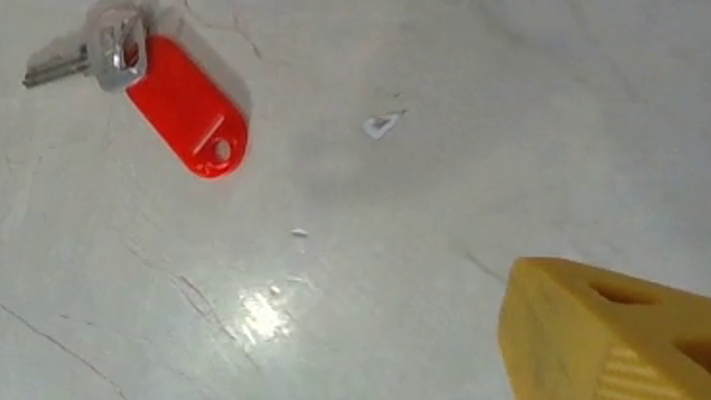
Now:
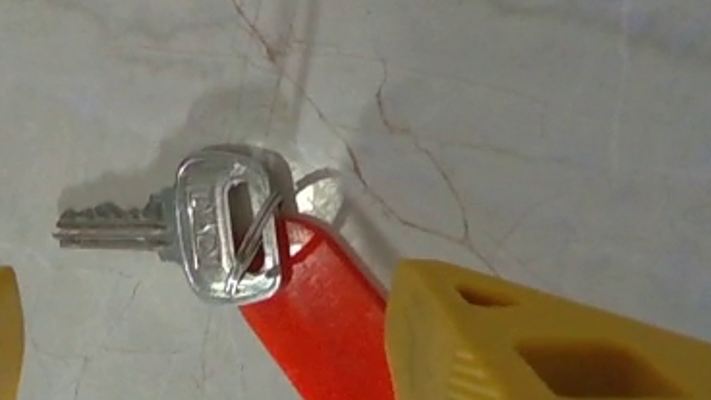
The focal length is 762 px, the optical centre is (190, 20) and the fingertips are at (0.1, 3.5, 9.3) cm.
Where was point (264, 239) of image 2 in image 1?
[138, 47]
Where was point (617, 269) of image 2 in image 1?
[309, 26]
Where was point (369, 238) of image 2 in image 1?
[192, 38]
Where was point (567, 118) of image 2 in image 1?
out of view
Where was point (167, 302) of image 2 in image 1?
[87, 108]
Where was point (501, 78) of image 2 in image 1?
out of view
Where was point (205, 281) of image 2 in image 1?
[107, 78]
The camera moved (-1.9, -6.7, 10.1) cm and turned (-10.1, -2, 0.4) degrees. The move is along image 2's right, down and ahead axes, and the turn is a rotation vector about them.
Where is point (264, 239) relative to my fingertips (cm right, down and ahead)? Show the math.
Match in image 1: (138, 47)
Lens distortion: small
Corrected for the turn = (138, 47) rotated by (10.1, 2, -0.4) degrees = (164, -88)
Parallax in y = -88 − 239 = -327 px
Pixels from centre = -88 − 20 = -108 px
Depth = (focal length × move down − pixels from centre × move ahead) / parallax = (762 × (-6.7) − (-108) × 10.1) / (-327) = (-5105.4 − (-1090.8)) / (-327) = -4014.6 / (-327) = 12.3 cm
Right of the camera = (x − centre x) × depth / focal length = (264 − 190) × 12.3 / 762 = 1.2 cm
Down from the camera = (y − centre y) × depth / focal length = (239 − 20) × 12.3 / 762 = 3.5 cm
Offset = (right, down, depth) − fingertips = (1.2, 3.5, 12.3) − (0.1, 3.5, 9.3) = (1.1, 0.0, 3.0) cm
Between the fingers? no
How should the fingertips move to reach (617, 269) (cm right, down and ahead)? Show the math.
Match in image 1: (309, 26)
Lens distortion: small
Corrected for the turn = (309, 26) rotated by (10.1, 2, -0.4) degrees = (338, -111)
Parallax in y = -111 − 269 = -380 px
Pixels from centre = -111 − 20 = -131 px
Depth = (focal length × move down − pixels from centre × move ahead) / parallax = (762 × (-6.7) − (-131) × 10.1) / (-380) = (-5105.4 − (-1323.1)) / (-380) = -3782.3 / (-380) = 10.0 cm
Right of the camera = (x − centre x) × depth / focal length = (617 − 190) × 10.0 / 762 = 5.6 cm
Down from the camera = (y − centre y) × depth / focal length = (269 − 20) × 10.0 / 762 = 3.3 cm
Offset = (right, down, depth) − fingertips = (5.6, 3.3, 10.0) − (0.1, 3.5, 9.3) = (5.5, -0.2, 0.7) cm
Between the fingers? no
